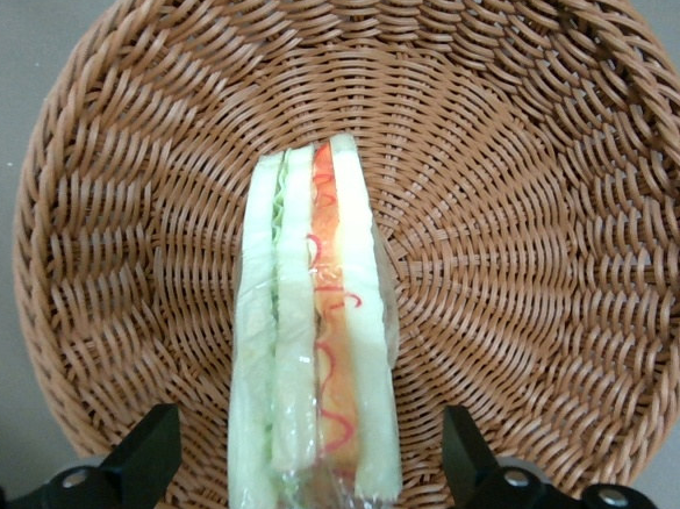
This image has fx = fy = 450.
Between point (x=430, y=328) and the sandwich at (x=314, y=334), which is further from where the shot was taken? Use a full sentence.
Of the two, the sandwich at (x=314, y=334) and point (x=430, y=328), the farther is point (x=430, y=328).
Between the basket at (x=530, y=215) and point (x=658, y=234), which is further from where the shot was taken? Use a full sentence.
Of the two, point (x=658, y=234) and the basket at (x=530, y=215), the farther is the basket at (x=530, y=215).
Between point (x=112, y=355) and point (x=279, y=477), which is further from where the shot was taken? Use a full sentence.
Of the two, point (x=279, y=477) and point (x=112, y=355), the farther is point (x=112, y=355).
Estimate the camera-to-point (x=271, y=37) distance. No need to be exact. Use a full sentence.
From the viewpoint of this photo, point (x=271, y=37) is 21 centimeters away.
